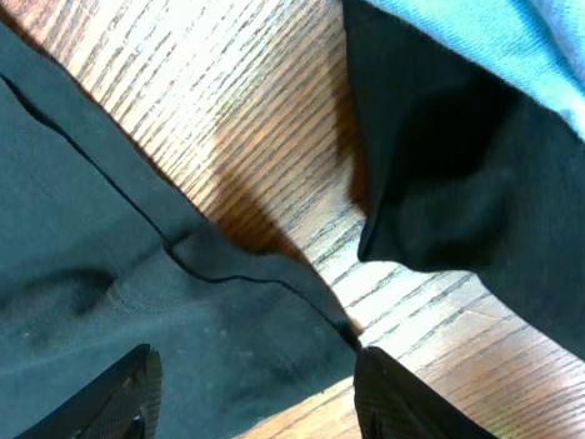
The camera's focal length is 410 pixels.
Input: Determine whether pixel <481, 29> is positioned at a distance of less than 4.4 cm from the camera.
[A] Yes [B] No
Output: B
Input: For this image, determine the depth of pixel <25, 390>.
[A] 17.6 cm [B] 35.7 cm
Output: A
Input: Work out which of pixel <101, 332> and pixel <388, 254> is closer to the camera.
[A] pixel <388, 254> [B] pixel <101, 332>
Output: A
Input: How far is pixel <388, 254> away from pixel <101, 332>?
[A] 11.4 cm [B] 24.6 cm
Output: A
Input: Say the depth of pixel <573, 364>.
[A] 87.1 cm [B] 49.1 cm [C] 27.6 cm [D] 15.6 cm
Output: D
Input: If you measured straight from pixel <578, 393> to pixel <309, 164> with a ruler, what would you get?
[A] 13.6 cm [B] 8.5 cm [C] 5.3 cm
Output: A
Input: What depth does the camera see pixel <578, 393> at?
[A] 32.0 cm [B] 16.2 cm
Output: B
